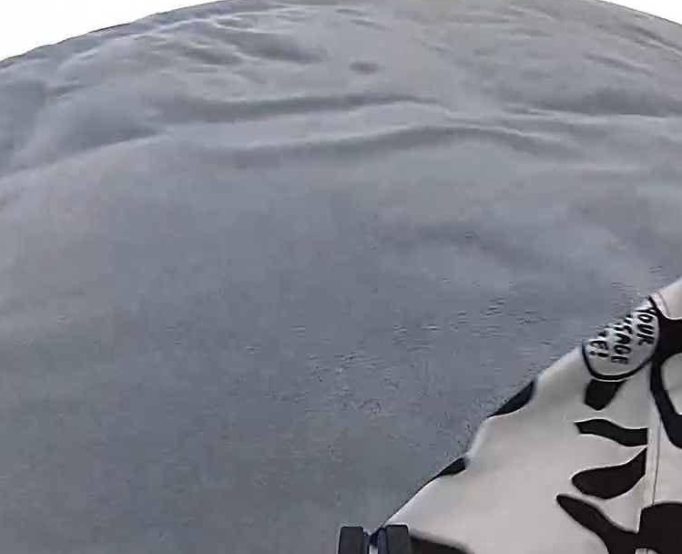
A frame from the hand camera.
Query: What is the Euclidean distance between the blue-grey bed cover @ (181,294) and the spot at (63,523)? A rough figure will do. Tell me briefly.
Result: About 129 mm.
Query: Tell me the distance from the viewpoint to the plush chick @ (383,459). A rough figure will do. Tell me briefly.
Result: I can't find the plush chick in this picture.
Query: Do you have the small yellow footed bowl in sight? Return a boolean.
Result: false
